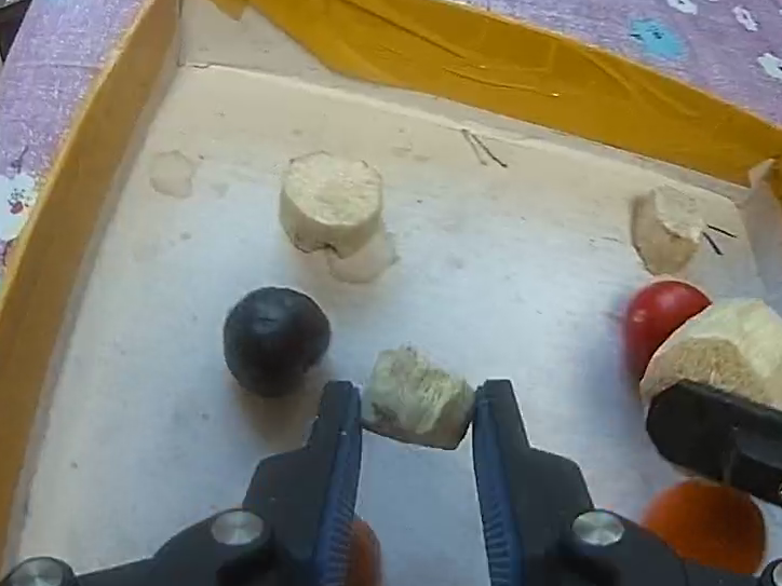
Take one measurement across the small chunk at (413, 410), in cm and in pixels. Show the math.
Actual size ~ 1.5 cm
Edge pixels: (402, 442), (432, 362)
Apparent size = sqrt((432 - 402)**2 + (442 - 362)**2) = 85 px
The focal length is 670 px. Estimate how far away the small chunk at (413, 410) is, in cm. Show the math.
Depth = focal length * actual size / apparent size = 670 * 1.5 / 85 = 11.8 cm
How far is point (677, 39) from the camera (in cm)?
29.8
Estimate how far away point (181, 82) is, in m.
0.199
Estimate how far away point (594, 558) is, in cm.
7.1
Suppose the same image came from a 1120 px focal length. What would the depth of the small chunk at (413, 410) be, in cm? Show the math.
Depth = focal length * actual size / apparent size = 1120 * 1.5 / 85 = 19.8 cm
